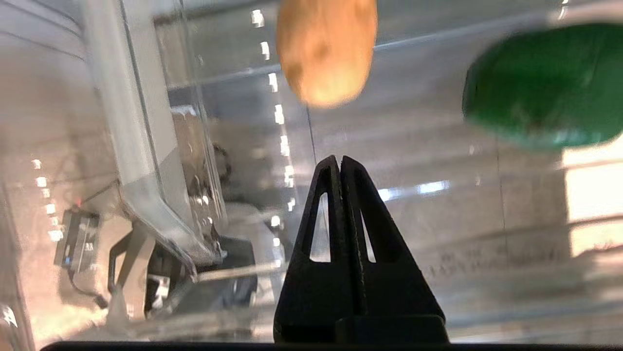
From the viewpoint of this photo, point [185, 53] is 28.6 cm away.
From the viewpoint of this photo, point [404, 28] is 27.1 cm away.
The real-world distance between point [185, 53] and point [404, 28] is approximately 19.7 cm.
